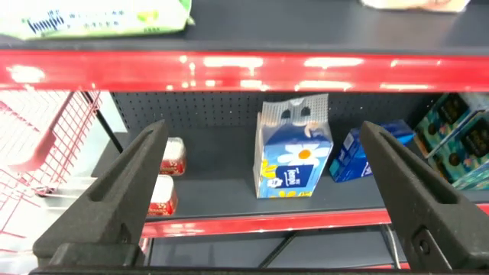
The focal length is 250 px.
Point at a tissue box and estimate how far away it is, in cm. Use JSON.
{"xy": [455, 108], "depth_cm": 62.2}
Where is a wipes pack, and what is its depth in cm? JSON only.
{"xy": [293, 140], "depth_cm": 47.7}
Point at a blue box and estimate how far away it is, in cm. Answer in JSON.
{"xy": [459, 160], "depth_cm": 61.5}
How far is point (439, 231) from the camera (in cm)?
6.8
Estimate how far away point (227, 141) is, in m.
0.740
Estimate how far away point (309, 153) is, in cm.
49.4
